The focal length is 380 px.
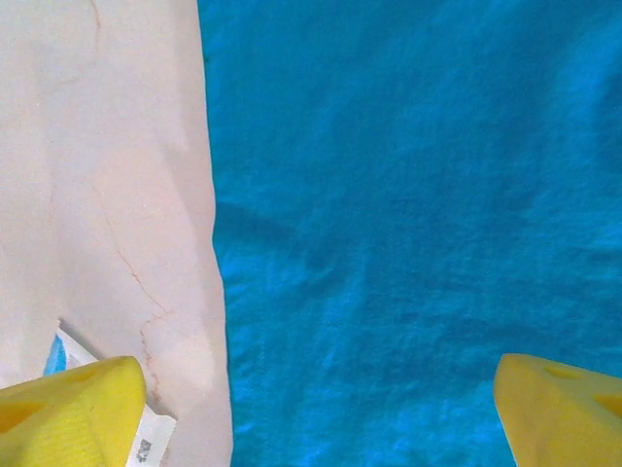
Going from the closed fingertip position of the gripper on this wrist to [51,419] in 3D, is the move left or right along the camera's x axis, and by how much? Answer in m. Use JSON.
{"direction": "left", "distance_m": 0.046}

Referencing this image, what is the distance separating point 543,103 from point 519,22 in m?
0.027

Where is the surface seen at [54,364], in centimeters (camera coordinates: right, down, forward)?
(-17.1, 8.7, 25.2)

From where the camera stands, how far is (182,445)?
22.1cm

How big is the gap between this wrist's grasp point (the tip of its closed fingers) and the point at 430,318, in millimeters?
70

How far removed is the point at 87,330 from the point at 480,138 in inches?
9.69

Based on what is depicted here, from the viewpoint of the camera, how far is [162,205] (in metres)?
0.199

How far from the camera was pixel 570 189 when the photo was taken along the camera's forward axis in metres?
0.124

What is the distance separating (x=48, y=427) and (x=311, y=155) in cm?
12.4

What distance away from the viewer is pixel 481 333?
141 mm

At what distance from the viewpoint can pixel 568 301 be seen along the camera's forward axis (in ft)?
0.420

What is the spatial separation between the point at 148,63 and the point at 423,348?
0.607 feet

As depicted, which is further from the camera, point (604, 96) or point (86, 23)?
point (86, 23)

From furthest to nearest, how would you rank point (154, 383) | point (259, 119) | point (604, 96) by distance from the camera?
point (154, 383), point (259, 119), point (604, 96)

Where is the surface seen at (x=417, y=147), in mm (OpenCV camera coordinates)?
(39, -32, 142)

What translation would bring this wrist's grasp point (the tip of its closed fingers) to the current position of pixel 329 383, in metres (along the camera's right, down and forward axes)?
(0.007, 0.032, 0.077)

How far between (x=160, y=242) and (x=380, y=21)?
149 mm

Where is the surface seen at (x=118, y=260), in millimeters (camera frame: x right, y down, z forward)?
(-112, 16, 219)

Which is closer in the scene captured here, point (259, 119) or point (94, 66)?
point (259, 119)

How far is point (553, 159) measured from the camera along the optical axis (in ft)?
0.409

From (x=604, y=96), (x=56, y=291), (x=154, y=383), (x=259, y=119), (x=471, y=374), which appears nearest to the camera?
(x=604, y=96)

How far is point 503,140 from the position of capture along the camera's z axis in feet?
0.427

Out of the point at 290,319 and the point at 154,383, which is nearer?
the point at 290,319

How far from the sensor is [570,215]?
12.5cm

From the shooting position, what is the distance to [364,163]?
15.1cm

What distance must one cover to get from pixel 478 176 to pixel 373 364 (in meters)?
0.086

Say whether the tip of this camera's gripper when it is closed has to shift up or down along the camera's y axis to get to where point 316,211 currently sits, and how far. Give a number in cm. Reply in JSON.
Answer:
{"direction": "up", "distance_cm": 4.4}
